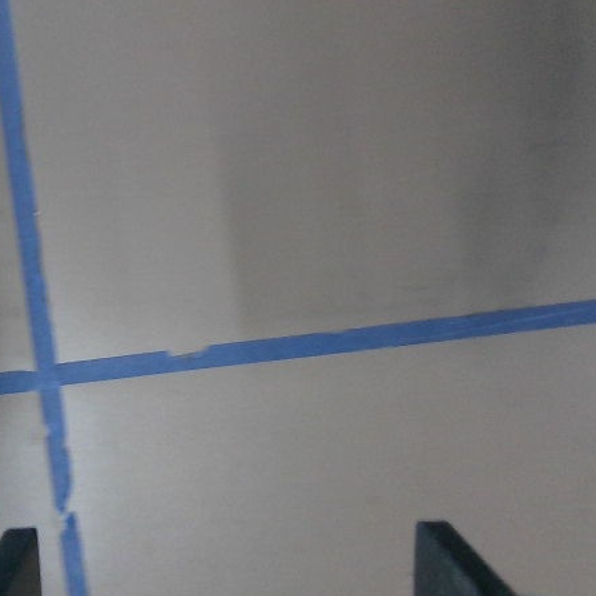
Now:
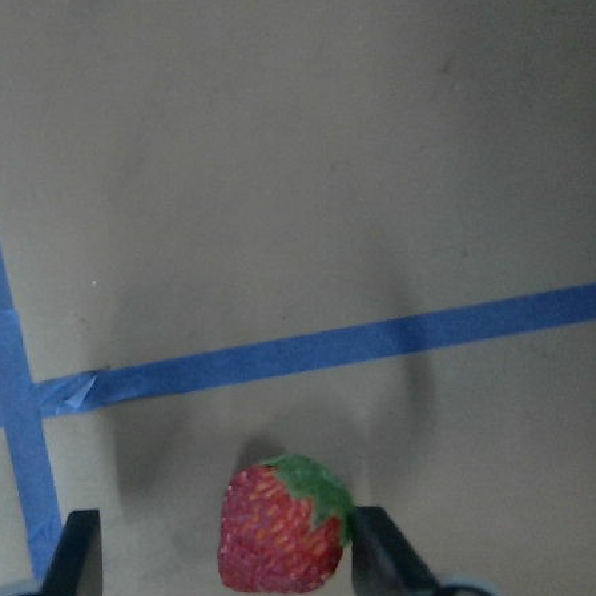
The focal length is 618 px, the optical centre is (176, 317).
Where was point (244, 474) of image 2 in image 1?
out of view
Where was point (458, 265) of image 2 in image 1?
out of view
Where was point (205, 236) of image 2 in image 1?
out of view
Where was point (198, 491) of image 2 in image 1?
out of view
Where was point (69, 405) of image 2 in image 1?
out of view
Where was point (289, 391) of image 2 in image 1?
out of view
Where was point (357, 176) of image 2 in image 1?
out of view
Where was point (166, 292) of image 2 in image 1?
out of view
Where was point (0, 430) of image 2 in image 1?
out of view
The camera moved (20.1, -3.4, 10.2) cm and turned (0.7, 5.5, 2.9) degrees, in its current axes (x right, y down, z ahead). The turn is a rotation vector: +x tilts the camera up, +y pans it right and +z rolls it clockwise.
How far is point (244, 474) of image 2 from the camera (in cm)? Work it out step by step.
In image 1: out of view, so can't triangulate
Depth by eye ≈ 16.0 cm
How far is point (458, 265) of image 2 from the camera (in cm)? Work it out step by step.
In image 1: out of view, so can't triangulate
Depth by eye ≈ 16.5 cm
